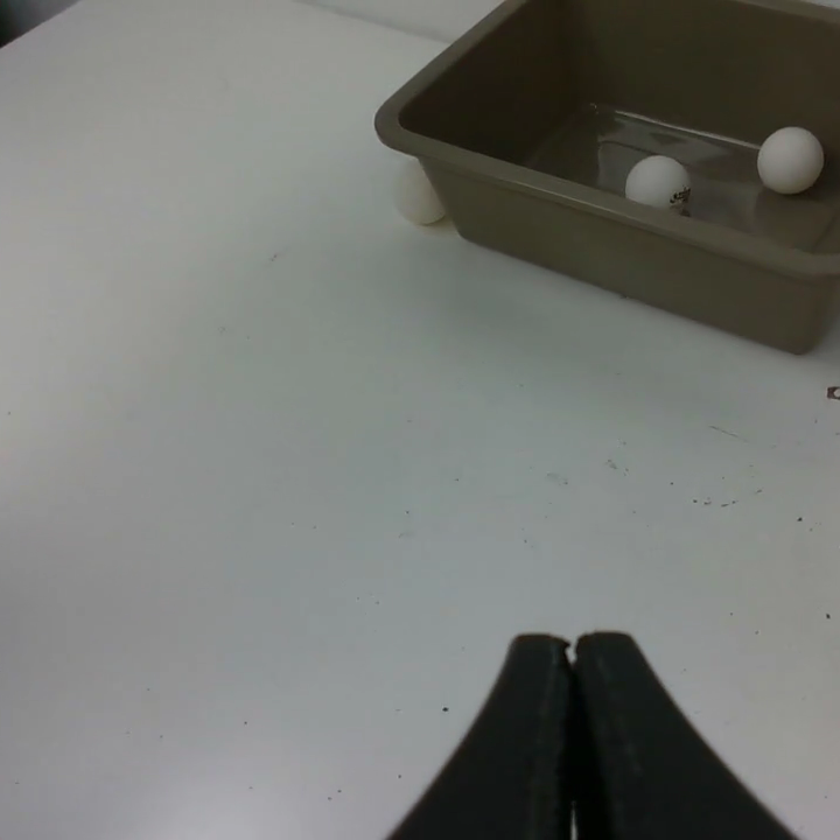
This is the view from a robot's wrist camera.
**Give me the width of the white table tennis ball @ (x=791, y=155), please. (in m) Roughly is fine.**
About 0.04 m

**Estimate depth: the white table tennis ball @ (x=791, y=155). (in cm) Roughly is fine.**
About 65 cm

